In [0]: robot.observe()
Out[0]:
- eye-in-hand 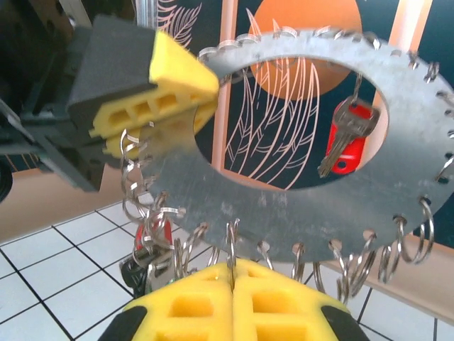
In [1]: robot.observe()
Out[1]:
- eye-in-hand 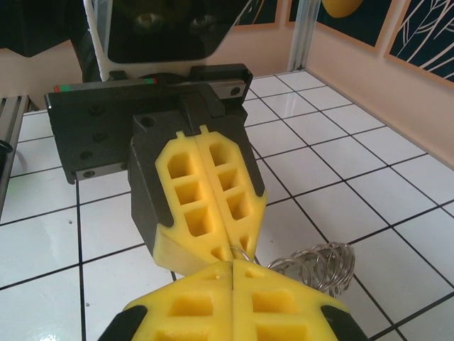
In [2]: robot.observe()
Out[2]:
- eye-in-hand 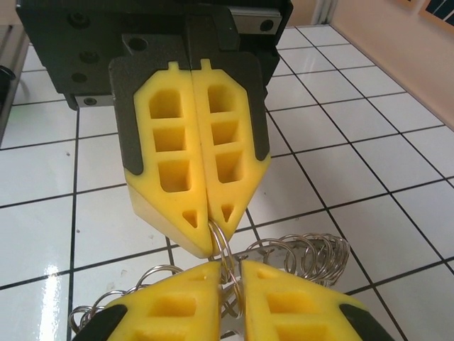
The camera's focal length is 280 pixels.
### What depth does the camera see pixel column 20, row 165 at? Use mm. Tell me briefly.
That's 365 mm.

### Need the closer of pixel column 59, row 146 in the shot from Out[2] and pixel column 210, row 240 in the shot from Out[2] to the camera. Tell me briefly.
I'd say pixel column 210, row 240 in the shot from Out[2].

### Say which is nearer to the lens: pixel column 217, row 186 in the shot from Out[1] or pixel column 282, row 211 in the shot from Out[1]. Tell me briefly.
Going with pixel column 217, row 186 in the shot from Out[1].

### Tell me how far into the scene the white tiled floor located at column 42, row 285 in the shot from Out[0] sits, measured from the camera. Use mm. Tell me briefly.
The depth is 462 mm.

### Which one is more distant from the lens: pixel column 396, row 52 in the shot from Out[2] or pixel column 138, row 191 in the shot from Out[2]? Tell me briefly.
pixel column 396, row 52 in the shot from Out[2]

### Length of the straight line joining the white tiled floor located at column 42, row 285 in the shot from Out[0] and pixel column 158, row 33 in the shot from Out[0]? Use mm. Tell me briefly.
Close to 498 mm.

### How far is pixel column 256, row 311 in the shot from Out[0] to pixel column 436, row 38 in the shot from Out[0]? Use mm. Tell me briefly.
It comes to 502 mm.

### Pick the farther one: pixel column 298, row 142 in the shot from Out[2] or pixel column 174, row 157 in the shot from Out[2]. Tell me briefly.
Pixel column 298, row 142 in the shot from Out[2] is further.

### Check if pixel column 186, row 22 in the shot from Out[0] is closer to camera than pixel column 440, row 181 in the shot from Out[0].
No.

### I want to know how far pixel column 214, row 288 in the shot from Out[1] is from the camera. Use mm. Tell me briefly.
72 mm or so.

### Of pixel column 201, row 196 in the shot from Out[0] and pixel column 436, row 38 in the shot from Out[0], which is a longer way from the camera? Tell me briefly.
The farther one is pixel column 436, row 38 in the shot from Out[0].

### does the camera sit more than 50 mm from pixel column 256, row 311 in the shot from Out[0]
Yes.

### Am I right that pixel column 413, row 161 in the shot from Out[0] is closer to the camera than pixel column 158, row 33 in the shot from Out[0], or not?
Yes.

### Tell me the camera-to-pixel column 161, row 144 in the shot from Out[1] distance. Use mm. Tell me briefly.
It's about 113 mm away.

